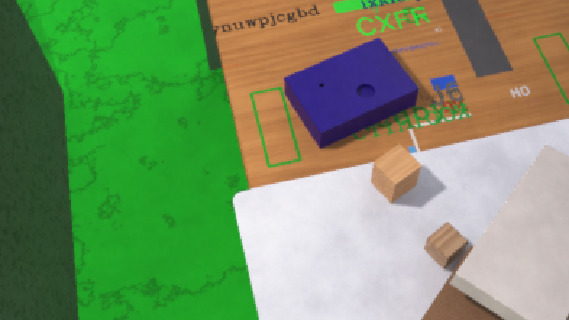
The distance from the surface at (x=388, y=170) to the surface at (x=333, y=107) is 3.7in.
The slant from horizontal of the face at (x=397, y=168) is 0 deg.
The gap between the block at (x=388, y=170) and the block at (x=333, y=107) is 2.1in.
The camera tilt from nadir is 31 deg.
